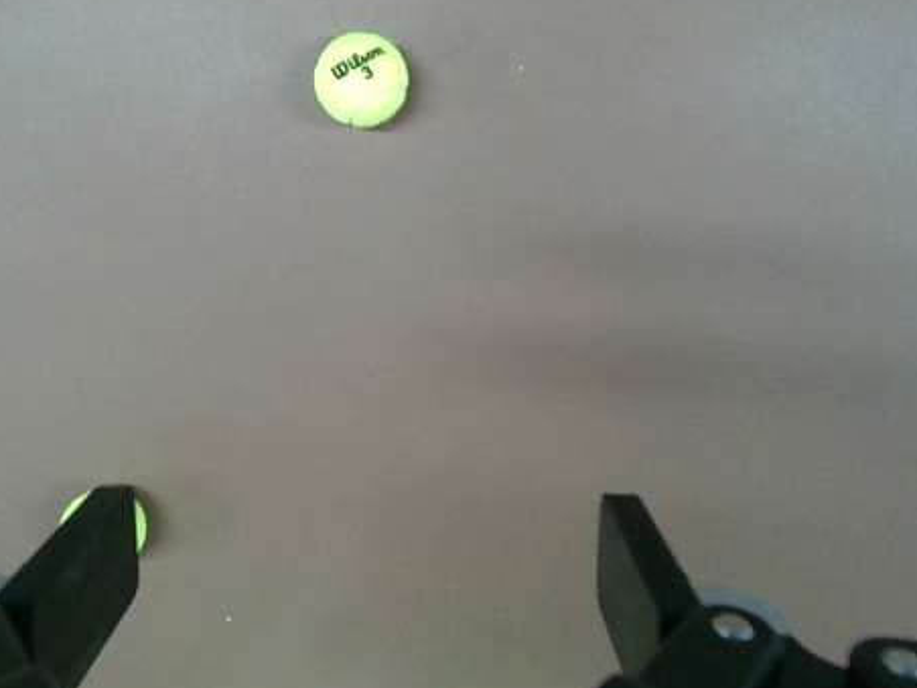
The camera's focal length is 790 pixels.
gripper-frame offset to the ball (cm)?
3.0 cm left, 14.0 cm up and 40.6 cm forward, gripper frame.

